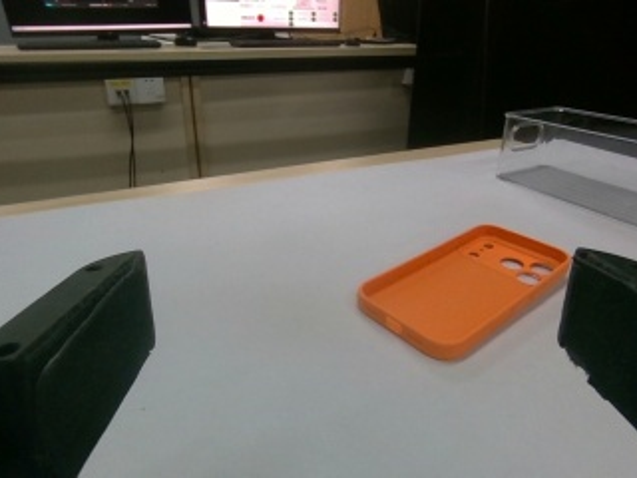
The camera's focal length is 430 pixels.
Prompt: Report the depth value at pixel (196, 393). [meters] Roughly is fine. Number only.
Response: 0.21

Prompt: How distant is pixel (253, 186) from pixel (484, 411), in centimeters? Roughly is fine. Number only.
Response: 32

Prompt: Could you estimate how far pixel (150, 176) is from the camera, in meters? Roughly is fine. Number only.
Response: 1.48

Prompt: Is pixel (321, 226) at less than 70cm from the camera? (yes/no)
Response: Yes.

